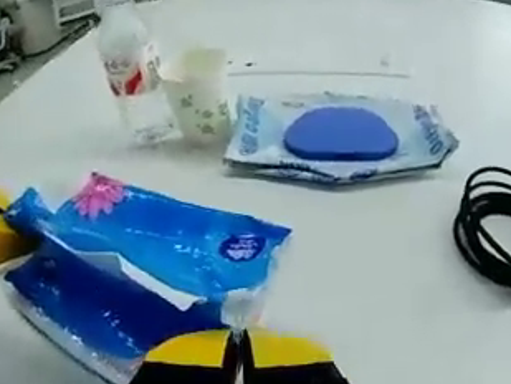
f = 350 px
- Suppose the cup seen at <195, 78> doesn't move. Would the small glossy blue plastic packet seen at <189, 252> have to travel farther from the camera or closer to the camera to reach it?
- farther
- Is the width of the cup seen at <195, 78> too great for fingers that open to 0.03 m?
- yes
- Relative to the photo, should the small glossy blue plastic packet seen at <189, 252> be pushed down or up so it arrives at the cup seen at <195, 78>?
- up
